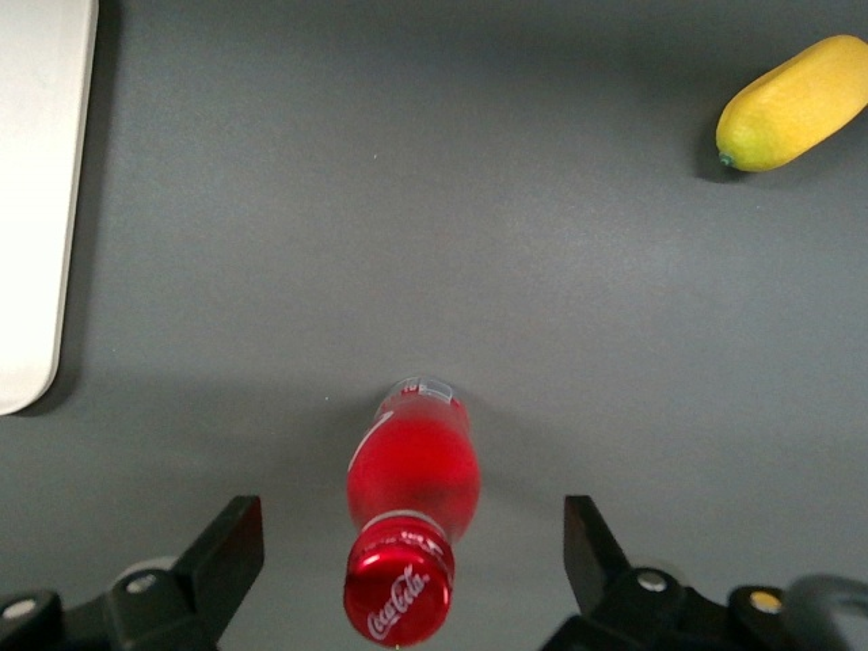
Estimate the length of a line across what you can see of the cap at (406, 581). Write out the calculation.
True size ~ 2.6 cm
Edges: (345, 575), (451, 586)
Size in pixels = sqrt((451 - 345)**2 + (586 - 575)**2) = 107 px
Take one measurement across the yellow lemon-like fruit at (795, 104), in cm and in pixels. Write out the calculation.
True size ~ 4.5 cm
Edges: (774, 70), (818, 141)
Size in pixels = sqrt((818 - 774)**2 + (141 - 70)**2) = 84 px
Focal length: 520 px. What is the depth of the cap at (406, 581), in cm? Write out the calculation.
Depth = focal length * true size / size in pixels = 520 * 2.6 / 107 = 12.6 cm
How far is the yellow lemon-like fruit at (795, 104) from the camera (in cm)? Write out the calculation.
Depth = focal length * true size / size in pixels = 520 * 4.5 / 84 = 27.9 cm
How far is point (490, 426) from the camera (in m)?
0.310
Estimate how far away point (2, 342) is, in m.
0.296
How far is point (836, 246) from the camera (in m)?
0.313
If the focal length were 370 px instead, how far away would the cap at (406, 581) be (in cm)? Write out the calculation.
Depth = focal length * true size / size in pixels = 370 * 2.6 / 107 = 9.0 cm
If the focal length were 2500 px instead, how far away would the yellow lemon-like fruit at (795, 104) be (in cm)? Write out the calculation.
Depth = focal length * true size / size in pixels = 2500 * 4.5 / 84 = 133.9 cm
